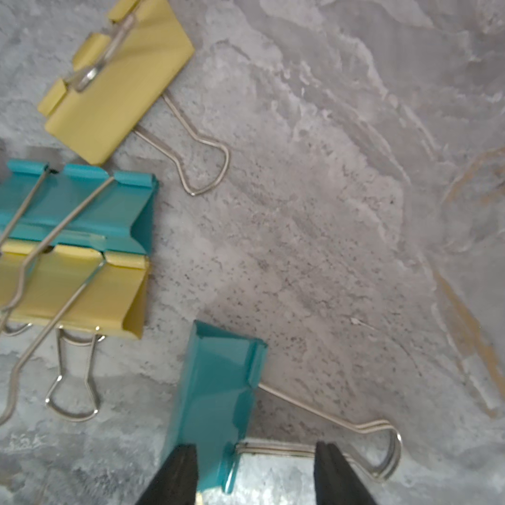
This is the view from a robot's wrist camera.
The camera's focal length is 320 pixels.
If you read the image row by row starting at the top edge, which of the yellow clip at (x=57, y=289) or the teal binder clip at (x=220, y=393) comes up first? The yellow clip.
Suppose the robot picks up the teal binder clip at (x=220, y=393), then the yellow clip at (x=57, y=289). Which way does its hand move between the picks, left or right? Left.
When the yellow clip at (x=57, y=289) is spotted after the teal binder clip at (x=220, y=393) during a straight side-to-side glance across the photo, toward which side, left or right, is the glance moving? Left.
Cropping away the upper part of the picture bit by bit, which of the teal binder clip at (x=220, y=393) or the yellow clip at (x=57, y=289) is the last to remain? The teal binder clip.
